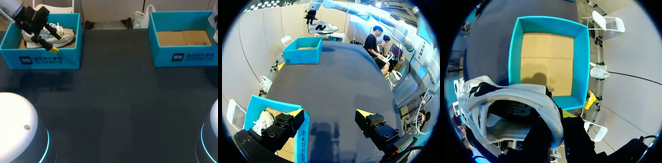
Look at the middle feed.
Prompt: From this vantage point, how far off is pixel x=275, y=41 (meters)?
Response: 1.419 m

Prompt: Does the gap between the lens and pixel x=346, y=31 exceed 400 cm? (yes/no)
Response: no

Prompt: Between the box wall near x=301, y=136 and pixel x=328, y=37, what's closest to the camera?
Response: the box wall near x=301, y=136

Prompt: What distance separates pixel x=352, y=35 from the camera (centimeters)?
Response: 180.7 cm

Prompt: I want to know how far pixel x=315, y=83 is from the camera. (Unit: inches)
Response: 17.7 in

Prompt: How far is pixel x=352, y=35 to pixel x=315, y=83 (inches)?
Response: 85.5 in

